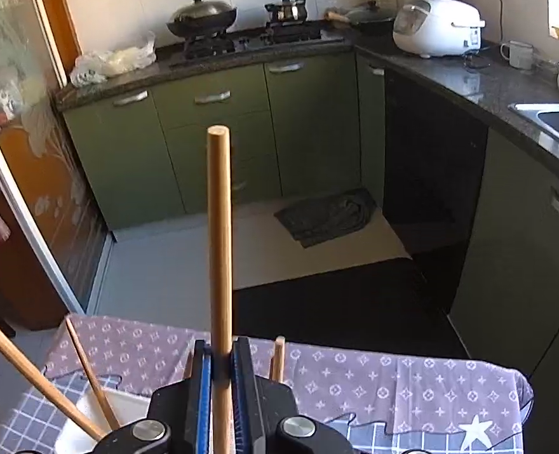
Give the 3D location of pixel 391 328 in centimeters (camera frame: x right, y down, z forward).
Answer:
(39.8, 34.2, 129.5)

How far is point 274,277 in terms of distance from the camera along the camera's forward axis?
1581 millimetres

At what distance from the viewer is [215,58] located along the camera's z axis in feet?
4.94

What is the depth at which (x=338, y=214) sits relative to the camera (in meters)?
1.87

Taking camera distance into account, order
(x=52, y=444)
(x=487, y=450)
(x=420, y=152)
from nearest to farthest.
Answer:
1. (x=487, y=450)
2. (x=52, y=444)
3. (x=420, y=152)

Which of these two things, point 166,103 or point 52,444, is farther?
point 166,103

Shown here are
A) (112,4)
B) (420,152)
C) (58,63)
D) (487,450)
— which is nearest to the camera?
(487,450)

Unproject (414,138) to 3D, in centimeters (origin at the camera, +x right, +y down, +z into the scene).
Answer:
(46.1, -29.9, 125.0)

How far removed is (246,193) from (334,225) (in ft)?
1.46

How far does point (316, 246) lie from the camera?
1.73 m

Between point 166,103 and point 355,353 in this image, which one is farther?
point 166,103

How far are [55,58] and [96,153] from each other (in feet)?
1.72

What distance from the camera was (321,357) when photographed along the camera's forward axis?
1.403 feet

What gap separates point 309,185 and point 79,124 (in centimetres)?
110.2

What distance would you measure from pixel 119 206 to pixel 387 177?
1.23 metres

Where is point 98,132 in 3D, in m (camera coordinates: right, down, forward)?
(-0.764, -0.425, 1.532)

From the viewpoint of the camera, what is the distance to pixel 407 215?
1.46 m

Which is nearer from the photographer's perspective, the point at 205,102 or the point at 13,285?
the point at 13,285

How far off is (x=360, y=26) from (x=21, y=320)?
6.642ft

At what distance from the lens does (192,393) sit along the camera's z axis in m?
0.09

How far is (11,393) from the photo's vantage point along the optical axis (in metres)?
1.15

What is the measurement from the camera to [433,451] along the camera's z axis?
0.32m

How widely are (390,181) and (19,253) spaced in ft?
4.77
